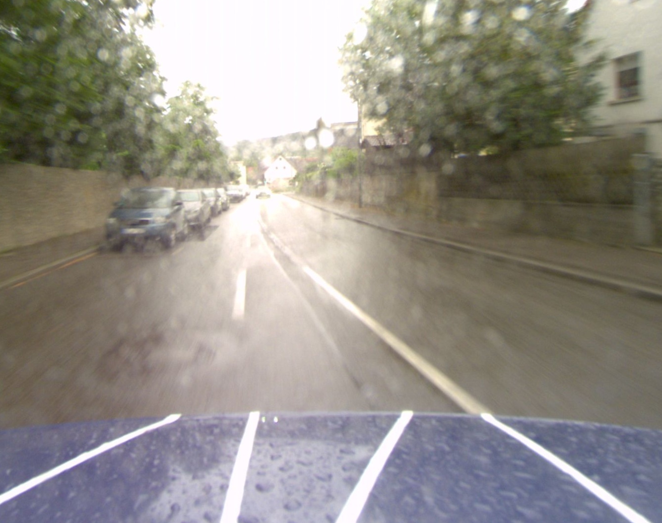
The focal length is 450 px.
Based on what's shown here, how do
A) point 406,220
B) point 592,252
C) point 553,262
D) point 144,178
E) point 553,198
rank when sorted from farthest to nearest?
point 144,178 → point 406,220 → point 553,198 → point 592,252 → point 553,262

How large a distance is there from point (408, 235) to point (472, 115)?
3.87 metres

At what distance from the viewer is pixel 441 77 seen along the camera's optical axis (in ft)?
42.1

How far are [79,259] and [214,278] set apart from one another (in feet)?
12.2

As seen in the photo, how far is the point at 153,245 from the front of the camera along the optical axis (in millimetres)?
10287

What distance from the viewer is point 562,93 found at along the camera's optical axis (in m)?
11.3

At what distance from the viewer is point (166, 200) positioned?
42.4 ft

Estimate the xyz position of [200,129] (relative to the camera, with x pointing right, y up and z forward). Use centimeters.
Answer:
(-1243, 1233, 3998)

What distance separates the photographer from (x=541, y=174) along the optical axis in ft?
37.4

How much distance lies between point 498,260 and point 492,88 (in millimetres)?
5157

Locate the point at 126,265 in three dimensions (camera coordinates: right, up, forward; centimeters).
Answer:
(-445, -12, 931)

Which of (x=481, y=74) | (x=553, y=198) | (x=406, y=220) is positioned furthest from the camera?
(x=406, y=220)

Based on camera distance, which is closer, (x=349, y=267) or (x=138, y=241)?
(x=349, y=267)

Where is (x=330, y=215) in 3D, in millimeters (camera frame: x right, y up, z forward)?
(-198, 2550, 24458)

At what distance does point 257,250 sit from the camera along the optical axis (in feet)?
37.2

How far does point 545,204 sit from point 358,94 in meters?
9.32

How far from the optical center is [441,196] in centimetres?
1624

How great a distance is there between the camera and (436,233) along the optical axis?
1406 cm

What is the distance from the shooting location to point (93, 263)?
9.35m

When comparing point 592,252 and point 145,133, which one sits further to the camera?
point 145,133

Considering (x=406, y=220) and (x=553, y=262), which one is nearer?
(x=553, y=262)

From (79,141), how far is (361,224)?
10720 millimetres

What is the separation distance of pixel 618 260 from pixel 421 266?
10.9 ft
